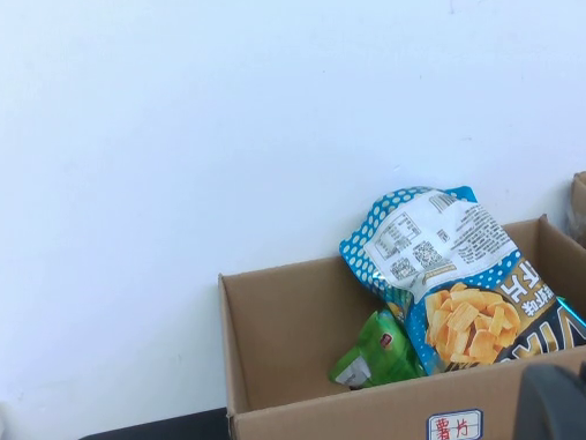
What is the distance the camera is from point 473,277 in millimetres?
564

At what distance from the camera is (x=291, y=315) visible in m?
0.653

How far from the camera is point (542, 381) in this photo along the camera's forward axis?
103 mm

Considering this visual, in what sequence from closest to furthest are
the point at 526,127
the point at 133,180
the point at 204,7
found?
the point at 204,7, the point at 133,180, the point at 526,127

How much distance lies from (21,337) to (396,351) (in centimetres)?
33.6

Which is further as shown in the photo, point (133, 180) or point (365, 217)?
point (365, 217)

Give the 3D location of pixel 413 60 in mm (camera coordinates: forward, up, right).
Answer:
(607, 138, 104)

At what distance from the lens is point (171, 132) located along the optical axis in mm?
591

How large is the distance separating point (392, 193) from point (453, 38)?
14.4cm

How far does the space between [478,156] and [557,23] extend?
13.1 cm

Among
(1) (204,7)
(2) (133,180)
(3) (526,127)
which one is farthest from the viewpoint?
(3) (526,127)

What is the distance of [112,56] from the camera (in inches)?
22.06

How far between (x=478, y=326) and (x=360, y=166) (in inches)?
7.23

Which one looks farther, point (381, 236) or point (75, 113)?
point (381, 236)

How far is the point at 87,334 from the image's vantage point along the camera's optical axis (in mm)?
643

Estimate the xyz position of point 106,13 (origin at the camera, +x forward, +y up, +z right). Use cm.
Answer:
(54.8, 16.0, -14.4)

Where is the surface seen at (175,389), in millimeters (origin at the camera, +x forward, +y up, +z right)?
(683, -167, -115)

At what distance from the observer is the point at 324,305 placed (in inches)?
25.78

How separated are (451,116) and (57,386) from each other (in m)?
0.444

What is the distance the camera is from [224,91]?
1.925 feet

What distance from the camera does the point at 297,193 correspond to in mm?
631

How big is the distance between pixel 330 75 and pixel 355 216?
133 millimetres

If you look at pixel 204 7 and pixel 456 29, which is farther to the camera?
pixel 456 29
